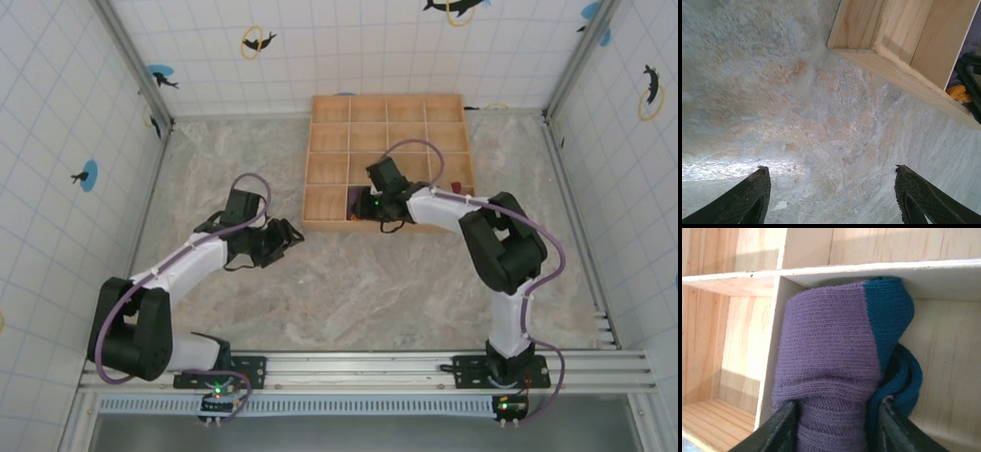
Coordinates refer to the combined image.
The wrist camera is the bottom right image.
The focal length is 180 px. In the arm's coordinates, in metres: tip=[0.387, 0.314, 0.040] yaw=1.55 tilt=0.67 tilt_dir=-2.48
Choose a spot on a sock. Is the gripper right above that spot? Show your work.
Sock: at (831, 368)
Going straight down, the gripper lands at: (837, 407)
Gap right in the image ≈ 0.010 m, ignoring height (the point only appears left of the landing spot because of the viewpoint)
Gap up in the image ≈ 0.022 m
Image right, in the arm's axes = (cos(yaw), sin(yaw)) = (cos(1.55), sin(1.55)) = (0.021, 1.000)
Image up, in the arm's axes = (-sin(yaw), cos(yaw)) = (-1.000, 0.021)
Move = gap right · image right + gap up · image up = 0.010 · (0.021, 1.000) + 0.022 · (-1.000, 0.021) = (-0.022, 0.010) m
Goal = tip + move = (0.387, 0.314) + (-0.022, 0.010) = (0.365, 0.324) m
Length of the move = √((-0.022)² + 0.010²) = 0.024 m
Lined up (within 0.02 m)? 0.024 ≥ 0.02, so no
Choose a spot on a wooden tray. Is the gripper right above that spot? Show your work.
Wooden tray: at (747, 284)
Going straight down, the gripper lands at: (837, 407)
Gap right in the image ≈ -0.061 m
Gap up in the image ≈ 0.073 m
Image right, in the arm's axes = (cos(yaw), sin(yaw)) = (cos(1.55), sin(1.55)) = (0.021, 1.000)
Image up, in the arm's axes = (-sin(yaw), cos(yaw)) = (-1.000, 0.021)
Move = gap right · image right + gap up · image up = -0.061 · (0.021, 1.000) + 0.073 · (-1.000, 0.021) = (-0.074, -0.059) m
Goal = tip + move = (0.387, 0.314) + (-0.074, -0.059) = (0.313, 0.255) m
Length of the move = √((-0.074)² + (-0.059)²) = 0.095 m
Lined up (within 0.02 m)? 0.095 ≥ 0.02, so no
